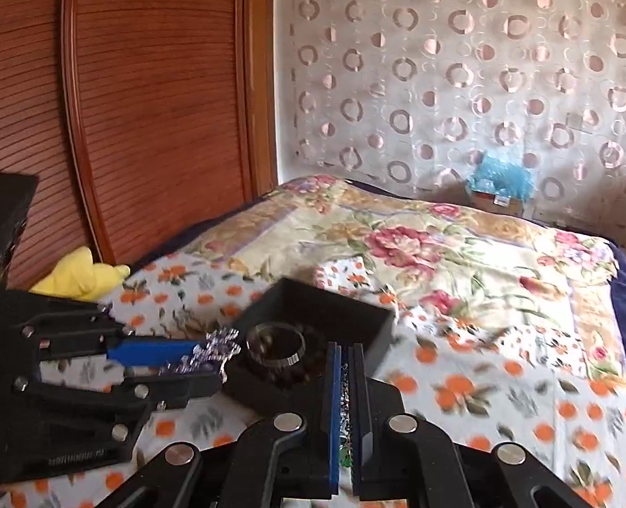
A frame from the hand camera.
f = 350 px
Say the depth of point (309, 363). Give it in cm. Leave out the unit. 31.8
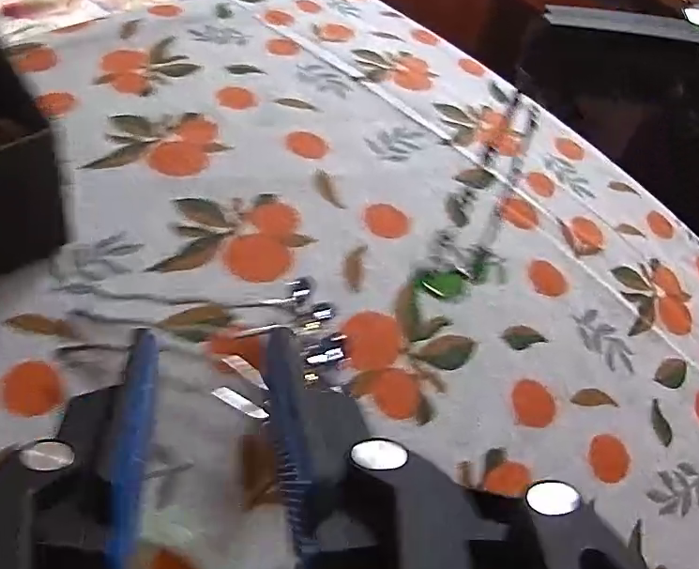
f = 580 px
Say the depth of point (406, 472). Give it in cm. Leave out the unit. 8.2
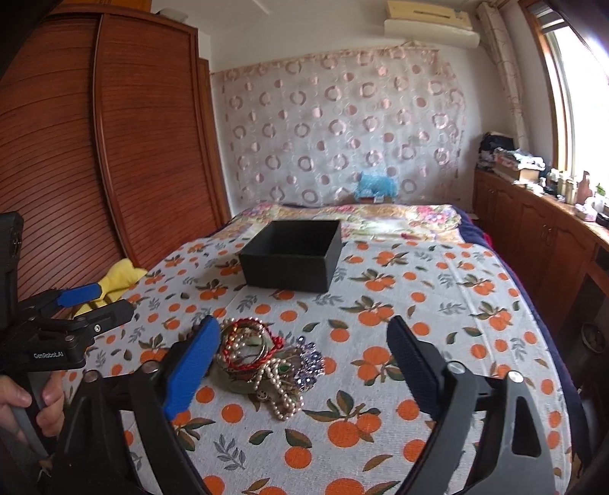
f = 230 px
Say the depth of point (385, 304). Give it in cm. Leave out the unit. 27.8
